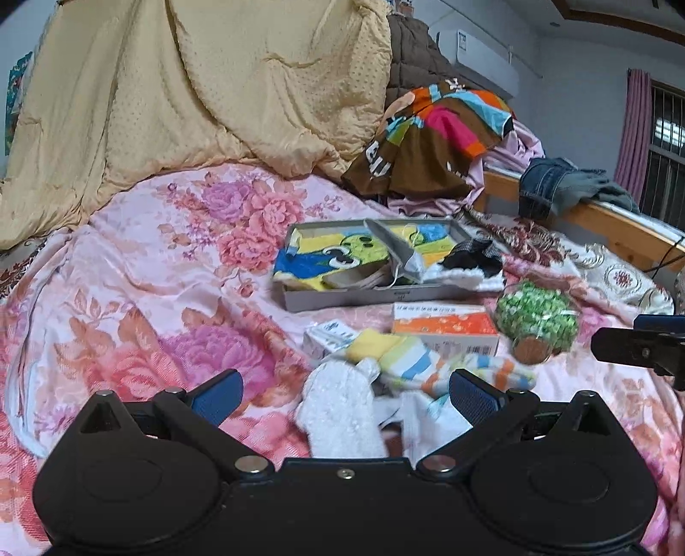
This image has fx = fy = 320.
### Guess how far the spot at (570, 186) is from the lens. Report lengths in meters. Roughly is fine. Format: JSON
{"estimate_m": 0.53}

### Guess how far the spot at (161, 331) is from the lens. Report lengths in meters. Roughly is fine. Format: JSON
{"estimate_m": 0.32}

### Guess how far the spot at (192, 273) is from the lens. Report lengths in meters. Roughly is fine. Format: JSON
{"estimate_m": 0.44}

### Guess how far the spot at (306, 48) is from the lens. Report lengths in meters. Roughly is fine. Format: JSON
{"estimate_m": 0.87}

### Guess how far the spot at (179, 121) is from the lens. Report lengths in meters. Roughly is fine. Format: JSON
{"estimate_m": 0.66}

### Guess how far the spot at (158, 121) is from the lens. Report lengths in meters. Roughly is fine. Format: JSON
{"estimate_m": 0.63}

